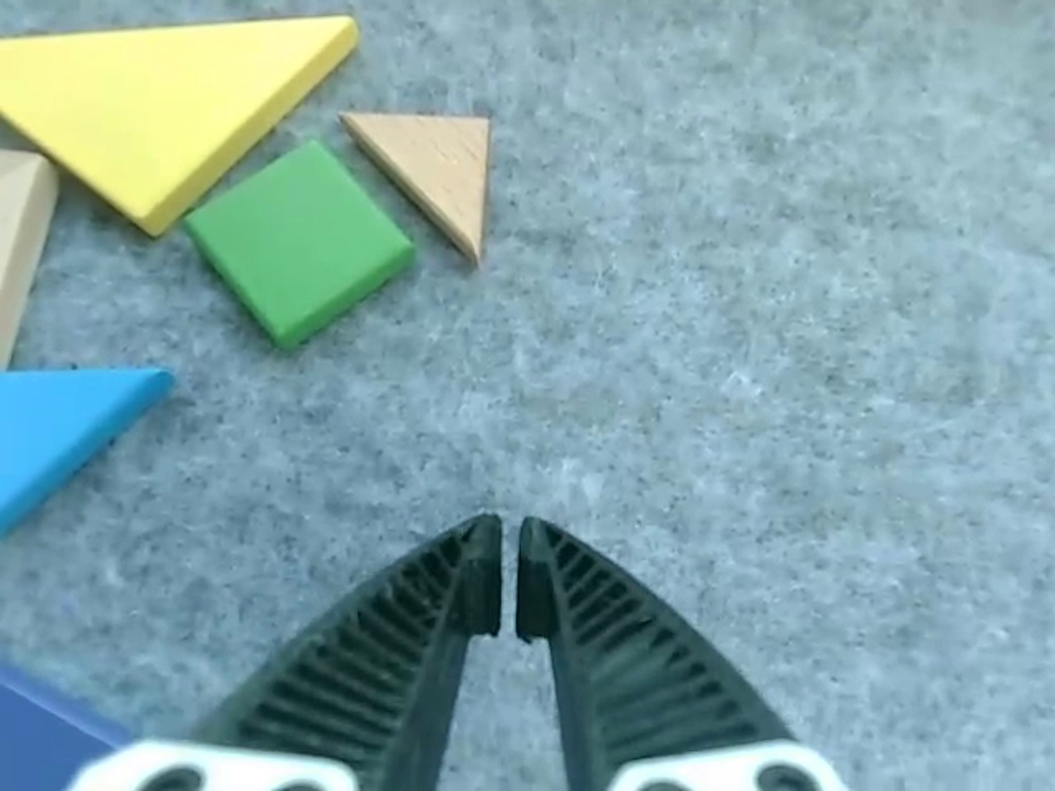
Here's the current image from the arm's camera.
true width of the green square seen at x=299, y=239: 3.4 cm
est. distance the light blue wooden triangle seen at x=60, y=416 to the green square seen at x=299, y=239: 5.6 cm
the green square seen at x=299, y=239 depth estimate: 15.6 cm
